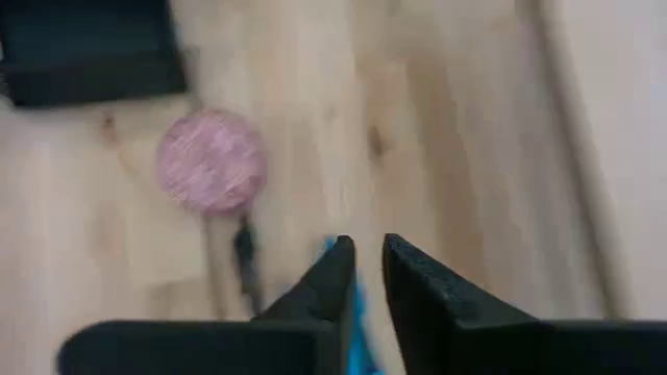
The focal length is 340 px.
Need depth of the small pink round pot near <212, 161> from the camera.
20.1 centimeters
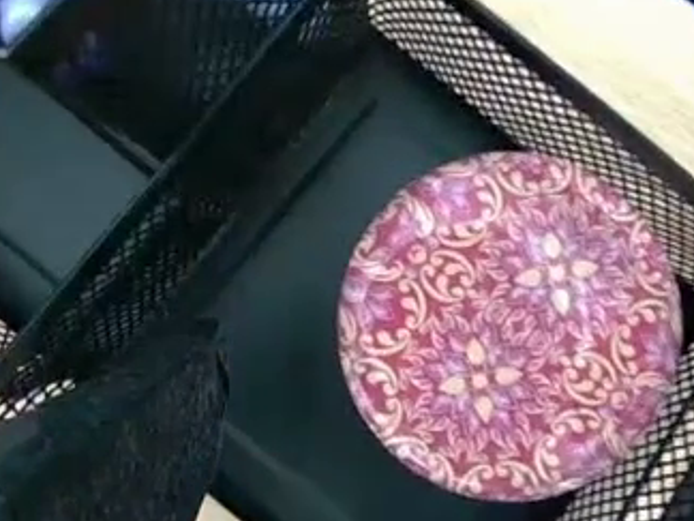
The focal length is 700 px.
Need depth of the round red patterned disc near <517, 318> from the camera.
12.0 centimeters
